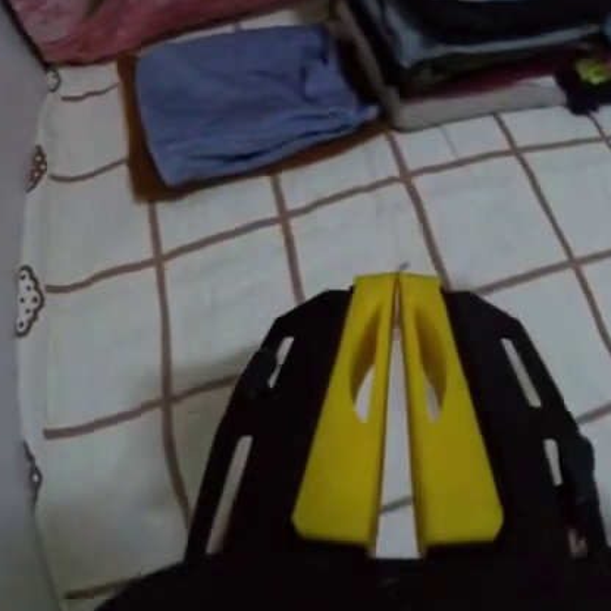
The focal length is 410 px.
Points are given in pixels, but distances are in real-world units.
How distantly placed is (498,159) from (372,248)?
0.363 m

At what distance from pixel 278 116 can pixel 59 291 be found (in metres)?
0.563

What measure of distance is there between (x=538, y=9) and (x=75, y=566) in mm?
1246

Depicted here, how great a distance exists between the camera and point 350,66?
841 mm

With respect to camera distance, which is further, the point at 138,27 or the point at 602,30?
the point at 138,27

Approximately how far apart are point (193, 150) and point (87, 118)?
0.431 meters

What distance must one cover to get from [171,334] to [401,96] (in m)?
0.632

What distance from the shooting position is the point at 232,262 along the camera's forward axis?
77.6cm

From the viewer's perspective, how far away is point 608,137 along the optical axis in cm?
80.0

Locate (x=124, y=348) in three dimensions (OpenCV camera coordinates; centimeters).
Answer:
(-33.7, 8.1, 73.7)

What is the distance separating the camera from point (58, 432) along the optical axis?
2.256 feet

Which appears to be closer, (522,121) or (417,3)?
(417,3)

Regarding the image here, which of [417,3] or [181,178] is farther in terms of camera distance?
[181,178]

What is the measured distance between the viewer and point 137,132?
88.6 centimetres

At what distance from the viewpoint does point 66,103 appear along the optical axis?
3.104ft

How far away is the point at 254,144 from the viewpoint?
76.4cm

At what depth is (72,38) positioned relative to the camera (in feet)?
2.848

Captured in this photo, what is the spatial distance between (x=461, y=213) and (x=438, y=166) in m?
0.122

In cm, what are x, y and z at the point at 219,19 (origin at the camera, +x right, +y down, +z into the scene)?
(-25.5, -73.8, 93.2)

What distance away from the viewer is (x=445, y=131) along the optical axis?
83.2cm

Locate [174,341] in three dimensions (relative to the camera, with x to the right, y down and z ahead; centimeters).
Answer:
(-23.8, 6.5, 73.7)
